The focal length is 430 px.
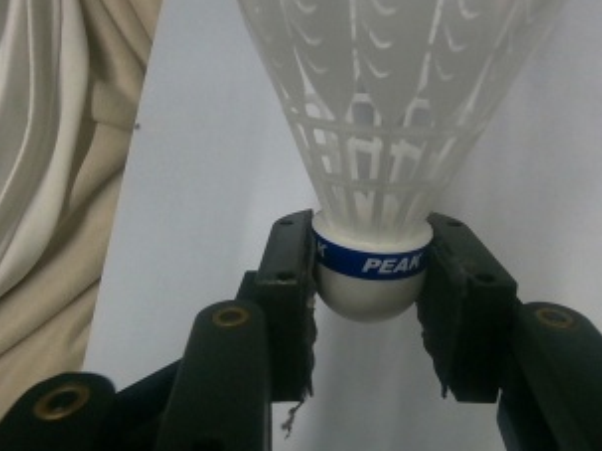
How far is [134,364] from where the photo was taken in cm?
17.4

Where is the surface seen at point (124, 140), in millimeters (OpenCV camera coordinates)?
(-94, -45, 234)

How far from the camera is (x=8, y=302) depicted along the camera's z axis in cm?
22.7

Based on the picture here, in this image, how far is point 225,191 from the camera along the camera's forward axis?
182mm

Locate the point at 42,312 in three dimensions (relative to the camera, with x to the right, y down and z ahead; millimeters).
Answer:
(-132, 45, 227)

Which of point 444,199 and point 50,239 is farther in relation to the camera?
point 50,239

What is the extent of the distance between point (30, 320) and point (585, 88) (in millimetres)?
296

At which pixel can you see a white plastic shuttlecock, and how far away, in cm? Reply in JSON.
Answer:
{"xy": [390, 90], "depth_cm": 5.8}

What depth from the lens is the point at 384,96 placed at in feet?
0.191

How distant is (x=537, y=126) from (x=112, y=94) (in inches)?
8.42

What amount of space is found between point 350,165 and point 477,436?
0.542 ft

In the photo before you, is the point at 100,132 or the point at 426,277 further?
the point at 100,132

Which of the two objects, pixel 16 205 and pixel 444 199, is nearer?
pixel 444 199

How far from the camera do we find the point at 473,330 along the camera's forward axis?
69 mm

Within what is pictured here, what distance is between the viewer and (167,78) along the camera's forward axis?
0.607 feet

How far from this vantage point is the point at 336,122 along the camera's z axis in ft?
0.204

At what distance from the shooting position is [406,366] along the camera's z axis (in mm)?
180
